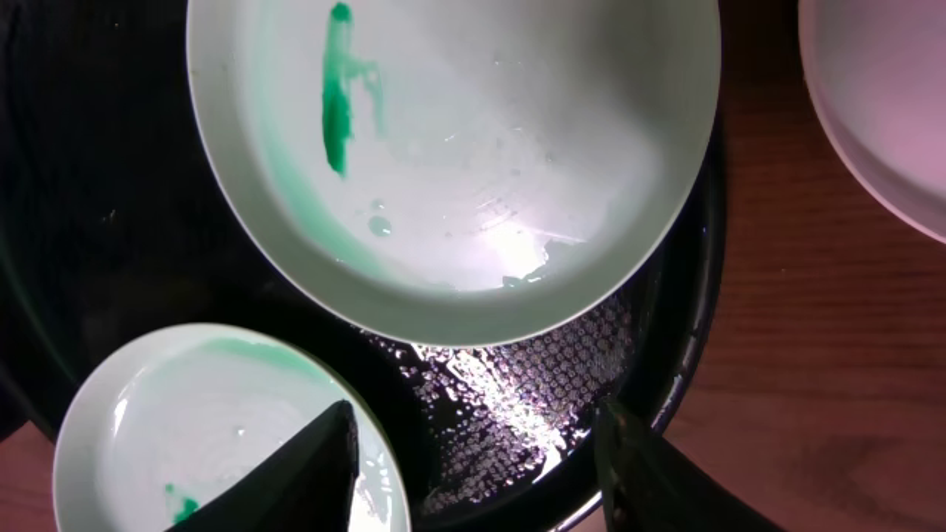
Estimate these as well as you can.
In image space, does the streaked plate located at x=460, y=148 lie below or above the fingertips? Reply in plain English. In the picture, the streaked plate located at x=460, y=148 is above the fingertips.
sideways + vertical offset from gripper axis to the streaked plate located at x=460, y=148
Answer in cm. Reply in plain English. To line the gripper up with the streaked plate located at x=460, y=148 in its own frame, it should move 0.4 centimeters left and 3.4 centimeters up.
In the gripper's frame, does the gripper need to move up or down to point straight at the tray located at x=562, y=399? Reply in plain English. In the tool frame, the vertical direction toward the tray located at x=562, y=399 is down.
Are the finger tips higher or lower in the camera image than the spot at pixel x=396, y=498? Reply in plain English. The finger tips are higher in the camera image.
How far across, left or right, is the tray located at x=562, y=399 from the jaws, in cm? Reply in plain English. The arm's lateral step to align the jaws with the tray located at x=562, y=399 is 4.1 centimeters right.
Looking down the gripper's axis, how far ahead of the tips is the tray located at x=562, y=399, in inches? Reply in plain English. The fingertips would come level with the tray located at x=562, y=399 after a forward move of 3.8 inches.
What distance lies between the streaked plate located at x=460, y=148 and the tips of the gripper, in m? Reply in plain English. The Euclidean distance from the gripper fingertips to the streaked plate located at x=460, y=148 is 0.123 meters.
